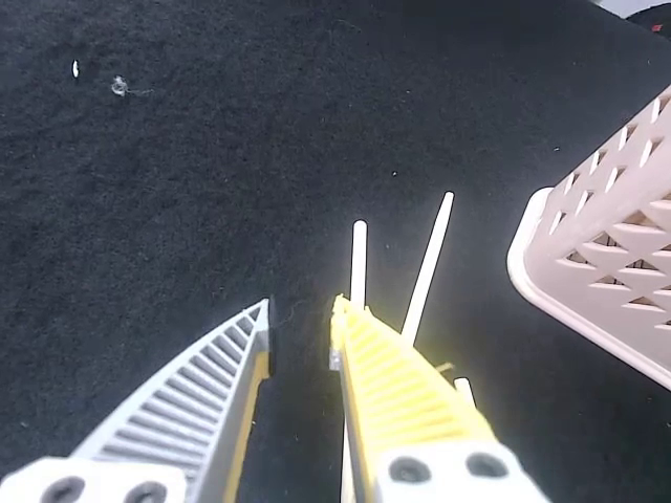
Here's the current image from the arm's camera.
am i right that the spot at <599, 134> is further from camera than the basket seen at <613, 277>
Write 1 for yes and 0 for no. 1
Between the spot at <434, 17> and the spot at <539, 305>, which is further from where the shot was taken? Farther: the spot at <434, 17>
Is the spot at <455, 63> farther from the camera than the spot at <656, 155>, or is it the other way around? The spot at <455, 63>.
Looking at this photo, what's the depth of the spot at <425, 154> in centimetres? Roughly 24.2 cm.
